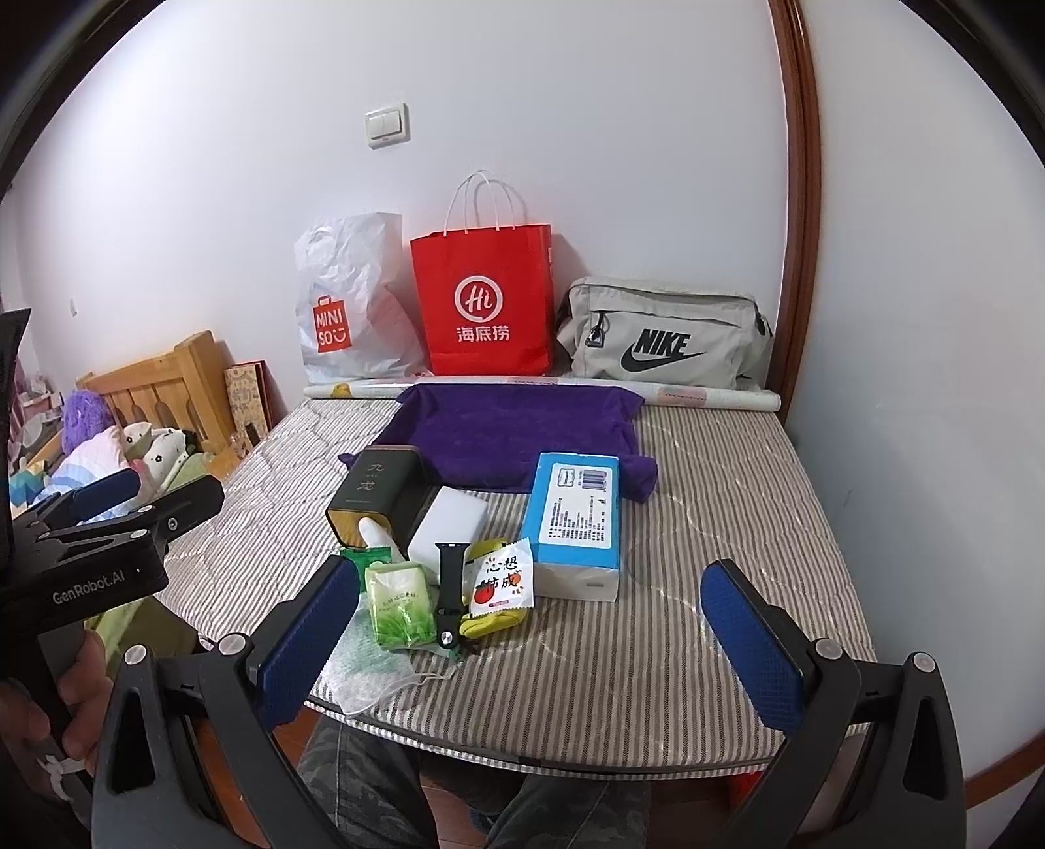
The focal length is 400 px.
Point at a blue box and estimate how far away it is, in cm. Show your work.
Pixel: (578, 516)
Opposite edges: (522, 527), (619, 527)
Apparent size = 619 − 522 = 97 px
Physical size ≈ 8.9 cm
Depth = focal length × physical size ÷ apparent size = 400 × 8.9 ÷ 97 = 36.7 cm
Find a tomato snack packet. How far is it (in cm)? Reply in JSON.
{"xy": [499, 582], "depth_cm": 32.3}
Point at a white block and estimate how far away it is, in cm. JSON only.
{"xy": [451, 531], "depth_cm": 35.6}
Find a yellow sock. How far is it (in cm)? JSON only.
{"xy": [486, 623], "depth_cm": 30.2}
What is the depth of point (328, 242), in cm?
58.7
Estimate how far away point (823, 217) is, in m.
0.506
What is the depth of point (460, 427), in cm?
60.6
